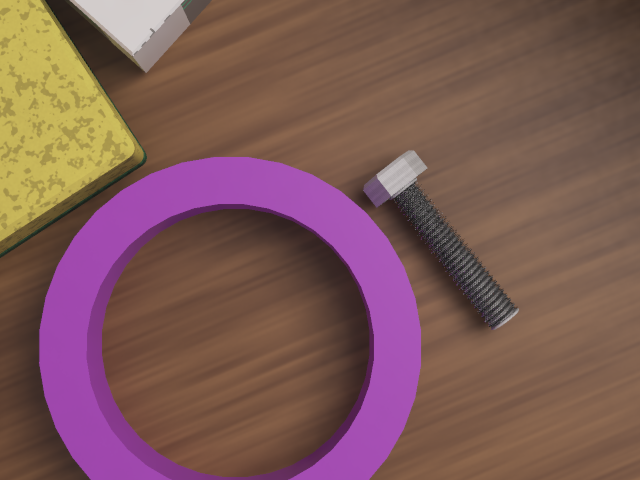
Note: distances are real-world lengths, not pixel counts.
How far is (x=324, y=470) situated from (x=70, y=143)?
10.9 cm

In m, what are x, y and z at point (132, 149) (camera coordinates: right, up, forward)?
(-0.049, 0.024, 0.329)

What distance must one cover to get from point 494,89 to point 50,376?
147 mm

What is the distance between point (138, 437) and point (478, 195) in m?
0.118

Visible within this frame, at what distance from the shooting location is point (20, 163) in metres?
0.327

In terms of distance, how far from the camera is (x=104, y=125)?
1.074 ft

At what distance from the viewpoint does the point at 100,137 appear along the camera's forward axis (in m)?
0.327

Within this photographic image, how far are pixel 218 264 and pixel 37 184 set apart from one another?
0.188 feet

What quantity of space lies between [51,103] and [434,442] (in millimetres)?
141

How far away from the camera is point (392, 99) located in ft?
1.170

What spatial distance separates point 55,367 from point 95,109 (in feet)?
0.225

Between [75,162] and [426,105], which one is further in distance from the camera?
[426,105]

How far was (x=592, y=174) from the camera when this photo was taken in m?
0.356

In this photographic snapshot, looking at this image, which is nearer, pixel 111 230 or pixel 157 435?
pixel 111 230

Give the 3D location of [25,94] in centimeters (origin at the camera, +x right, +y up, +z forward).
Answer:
(-7.7, 3.8, 32.7)

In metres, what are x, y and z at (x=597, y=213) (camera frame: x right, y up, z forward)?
(0.079, 0.008, 0.356)

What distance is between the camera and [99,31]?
35.5 cm

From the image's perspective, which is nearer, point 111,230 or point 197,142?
point 111,230

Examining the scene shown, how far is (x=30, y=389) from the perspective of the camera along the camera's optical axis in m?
0.353

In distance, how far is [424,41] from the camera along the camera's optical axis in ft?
1.171

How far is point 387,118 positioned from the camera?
0.356 metres
